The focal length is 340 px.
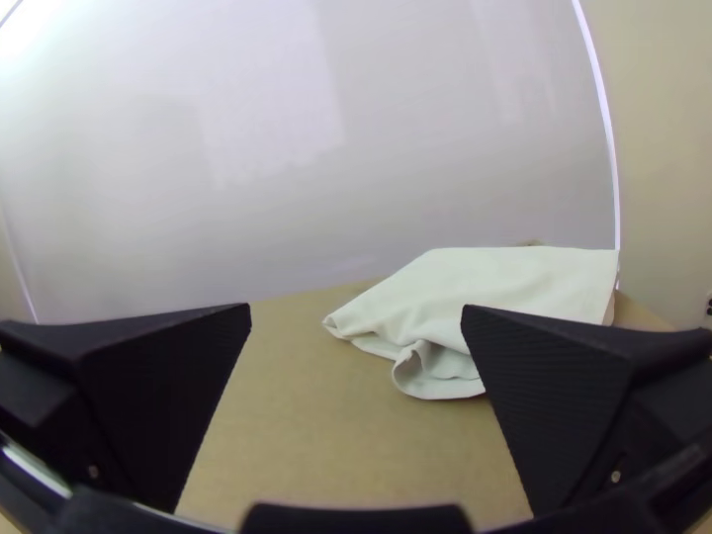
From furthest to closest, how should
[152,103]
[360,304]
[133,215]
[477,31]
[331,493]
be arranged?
1. [133,215]
2. [152,103]
3. [477,31]
4. [360,304]
5. [331,493]

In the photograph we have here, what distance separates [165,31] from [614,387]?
0.871 meters

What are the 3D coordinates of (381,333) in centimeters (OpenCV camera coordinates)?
(2.6, 7.0, 35.0)

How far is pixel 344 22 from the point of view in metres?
0.528

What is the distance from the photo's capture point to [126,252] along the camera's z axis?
0.717m

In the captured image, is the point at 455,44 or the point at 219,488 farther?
the point at 455,44

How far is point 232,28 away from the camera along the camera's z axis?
53.5 cm

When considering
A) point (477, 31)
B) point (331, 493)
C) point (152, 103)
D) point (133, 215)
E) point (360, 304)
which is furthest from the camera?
point (133, 215)

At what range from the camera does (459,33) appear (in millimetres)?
524

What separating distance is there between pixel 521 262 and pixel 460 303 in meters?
0.100

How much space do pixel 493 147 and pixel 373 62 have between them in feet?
0.945

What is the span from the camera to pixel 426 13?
51.3 centimetres

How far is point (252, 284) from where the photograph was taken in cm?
71.7

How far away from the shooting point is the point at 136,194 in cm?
66.6

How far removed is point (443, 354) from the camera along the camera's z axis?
11.29 inches

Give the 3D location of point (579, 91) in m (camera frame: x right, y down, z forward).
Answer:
(0.490, -0.364, 0.544)

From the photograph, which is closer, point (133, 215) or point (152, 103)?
point (152, 103)

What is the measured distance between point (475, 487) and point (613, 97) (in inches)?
32.07

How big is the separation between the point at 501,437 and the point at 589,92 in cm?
72.6

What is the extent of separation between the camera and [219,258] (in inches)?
27.65

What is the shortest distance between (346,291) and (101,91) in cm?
77.9

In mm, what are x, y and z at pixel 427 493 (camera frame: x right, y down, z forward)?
(46, 151, 184)

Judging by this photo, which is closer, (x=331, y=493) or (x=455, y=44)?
(x=331, y=493)
